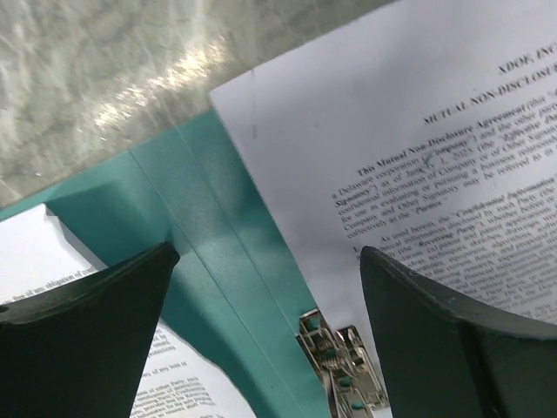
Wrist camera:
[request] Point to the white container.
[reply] Not in the image.
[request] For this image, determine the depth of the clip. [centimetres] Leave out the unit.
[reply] 17.6
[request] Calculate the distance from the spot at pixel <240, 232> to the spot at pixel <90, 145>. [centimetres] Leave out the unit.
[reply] 6.8
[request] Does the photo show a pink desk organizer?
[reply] Nope.
